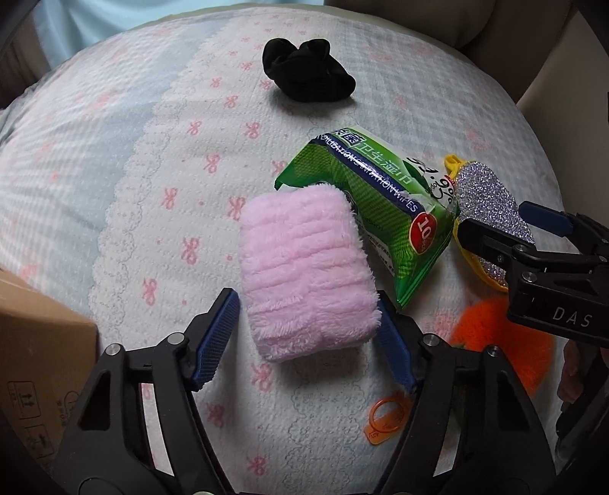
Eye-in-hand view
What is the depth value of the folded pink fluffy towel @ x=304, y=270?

It's about 7.9 cm away.

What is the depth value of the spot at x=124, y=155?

It's about 14.2 cm away.

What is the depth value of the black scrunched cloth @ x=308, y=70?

It's about 14.7 cm away.

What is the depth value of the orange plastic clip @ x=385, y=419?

It's about 9.6 cm away.

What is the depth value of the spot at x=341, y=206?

It's about 9.2 cm away.

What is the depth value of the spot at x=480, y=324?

It's about 8.6 cm away.

